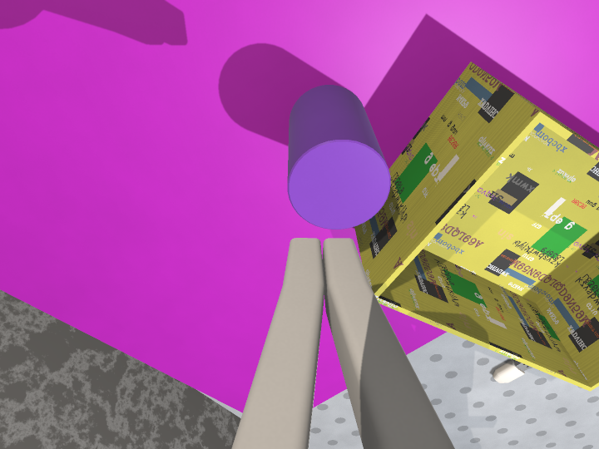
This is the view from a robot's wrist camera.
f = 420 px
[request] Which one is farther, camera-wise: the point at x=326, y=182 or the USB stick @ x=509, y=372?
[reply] Between the point at x=326, y=182 and the USB stick @ x=509, y=372, the more distant from the lens is the USB stick @ x=509, y=372.
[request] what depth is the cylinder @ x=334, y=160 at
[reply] The depth of the cylinder @ x=334, y=160 is 173 millimetres.
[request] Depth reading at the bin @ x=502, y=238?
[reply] The scene depth at the bin @ x=502, y=238 is 288 millimetres.
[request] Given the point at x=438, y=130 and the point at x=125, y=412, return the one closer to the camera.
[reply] Comparing the point at x=438, y=130 with the point at x=125, y=412, the nearer to the camera is the point at x=438, y=130.
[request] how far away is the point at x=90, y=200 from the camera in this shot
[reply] The point at x=90, y=200 appears at a camera distance of 271 millimetres.
